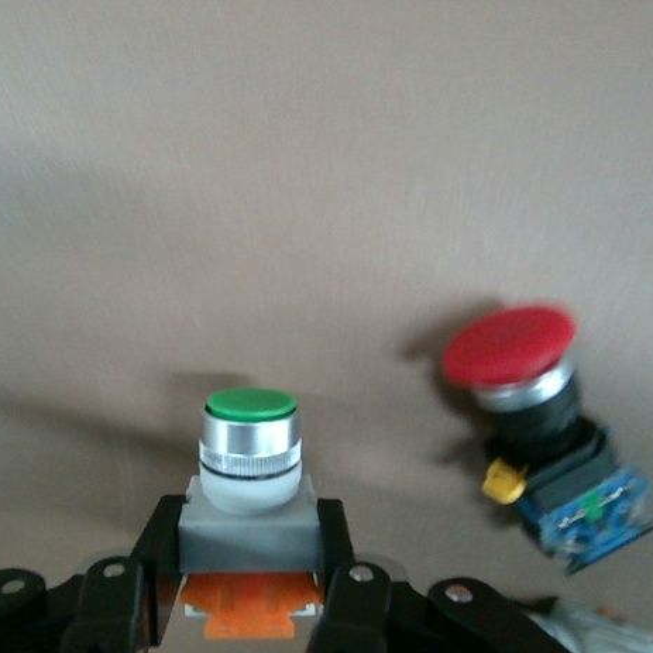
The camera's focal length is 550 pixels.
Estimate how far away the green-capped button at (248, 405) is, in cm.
14.8
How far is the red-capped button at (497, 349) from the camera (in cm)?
14.7
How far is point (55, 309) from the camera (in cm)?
16.5
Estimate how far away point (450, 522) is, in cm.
19.0
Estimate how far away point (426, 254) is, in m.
0.172
